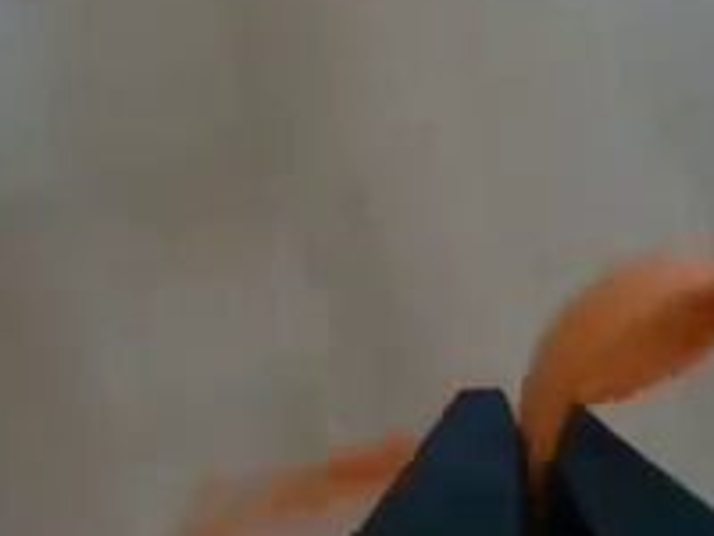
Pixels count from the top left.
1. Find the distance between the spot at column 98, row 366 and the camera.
21.5cm or so.
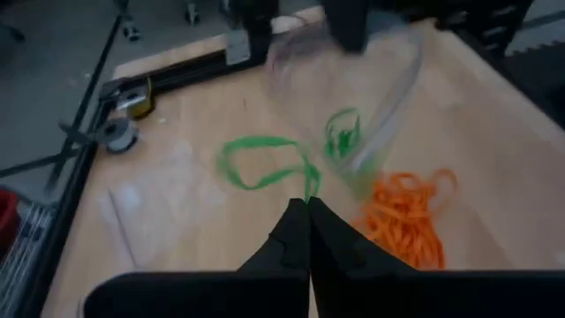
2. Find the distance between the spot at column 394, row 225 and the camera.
32.1cm or so.
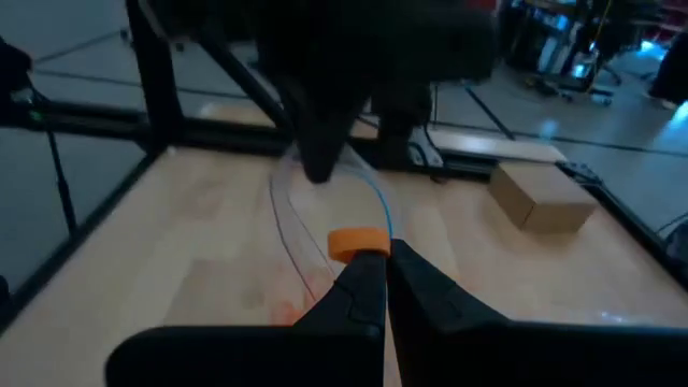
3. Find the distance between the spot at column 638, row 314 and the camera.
39.7cm or so.
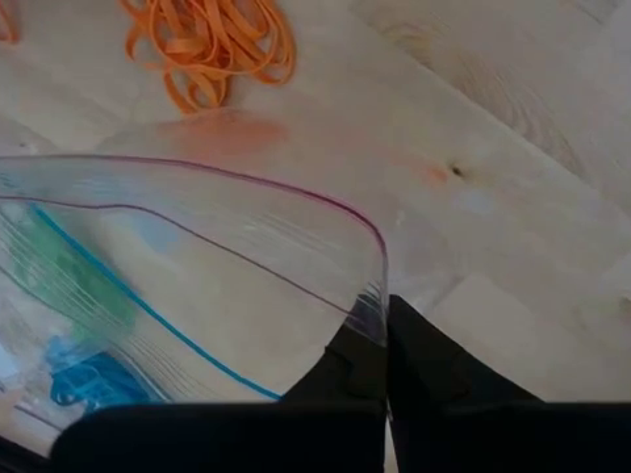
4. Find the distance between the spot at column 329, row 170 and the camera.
27.2cm or so.
